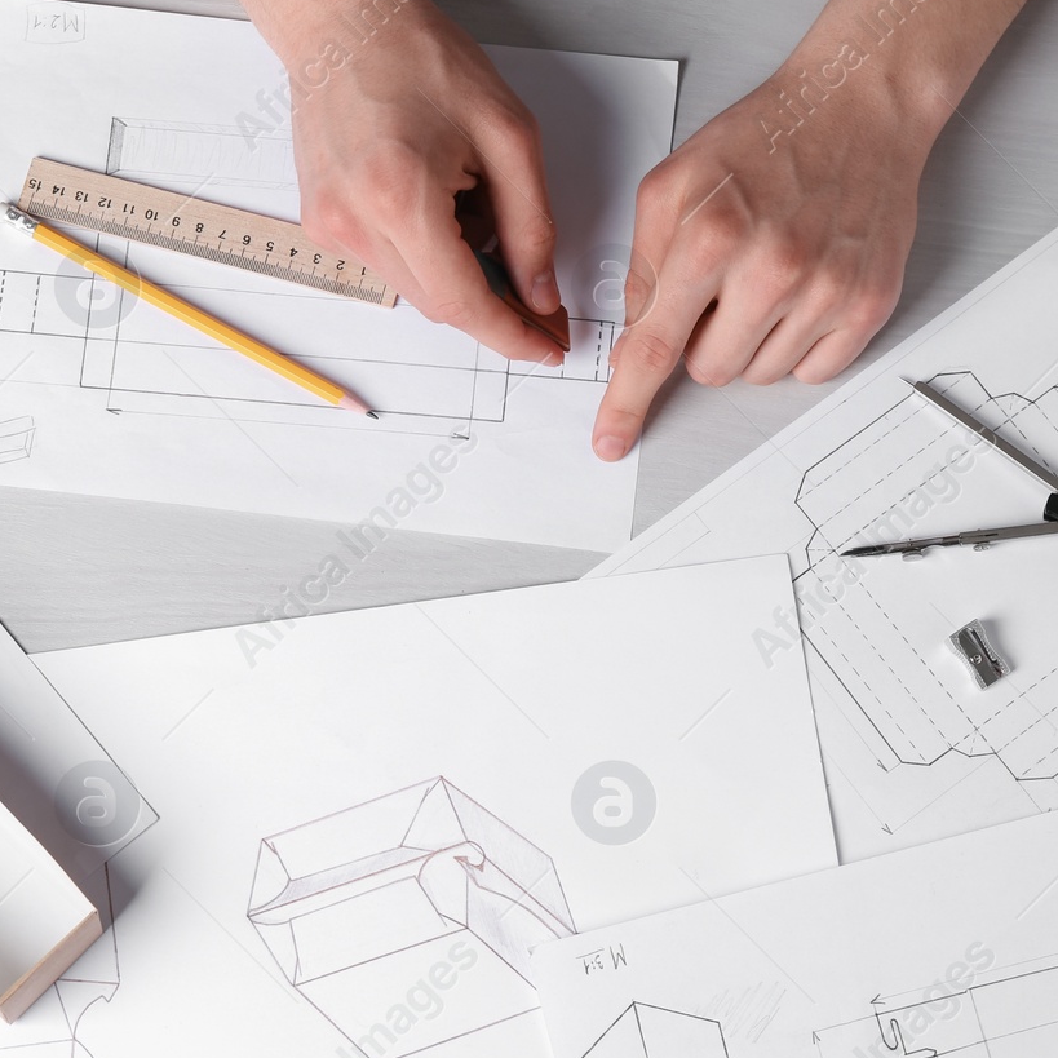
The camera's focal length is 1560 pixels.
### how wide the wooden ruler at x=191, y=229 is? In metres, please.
0.022

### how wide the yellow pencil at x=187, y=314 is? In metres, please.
0.008

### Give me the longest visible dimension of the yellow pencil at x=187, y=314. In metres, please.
0.172

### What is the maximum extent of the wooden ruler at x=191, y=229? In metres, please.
0.162

